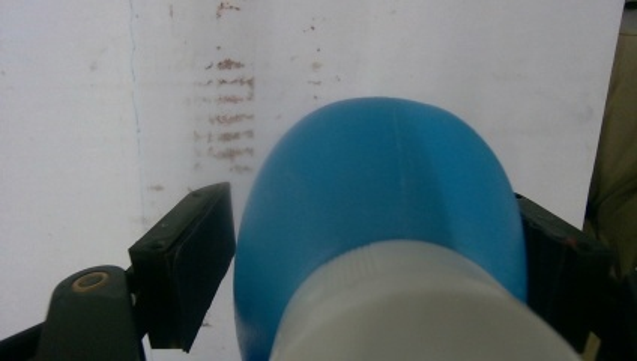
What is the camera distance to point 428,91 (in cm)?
21.2

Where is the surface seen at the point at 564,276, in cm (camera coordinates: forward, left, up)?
(6.9, -5.3, -2.0)

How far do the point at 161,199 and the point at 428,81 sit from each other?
0.646 ft

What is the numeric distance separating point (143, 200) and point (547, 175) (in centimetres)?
27.9

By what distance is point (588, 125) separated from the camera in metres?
0.215

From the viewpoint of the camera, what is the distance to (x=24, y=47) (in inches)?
8.27

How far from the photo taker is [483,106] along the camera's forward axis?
21.4 cm

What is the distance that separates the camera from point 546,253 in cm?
7.4

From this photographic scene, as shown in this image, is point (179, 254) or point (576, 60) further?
point (576, 60)

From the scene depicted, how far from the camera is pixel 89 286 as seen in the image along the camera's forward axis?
6.4cm

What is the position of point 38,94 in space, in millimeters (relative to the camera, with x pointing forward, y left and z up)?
(215, 186, 58)

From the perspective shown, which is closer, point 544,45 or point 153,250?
point 153,250

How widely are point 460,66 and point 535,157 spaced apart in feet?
0.264

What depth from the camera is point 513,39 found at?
0.680ft

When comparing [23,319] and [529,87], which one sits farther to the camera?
[23,319]

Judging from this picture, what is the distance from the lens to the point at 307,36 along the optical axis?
0.207 meters

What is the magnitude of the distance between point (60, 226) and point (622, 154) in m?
0.504

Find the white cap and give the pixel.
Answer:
[421, 309]
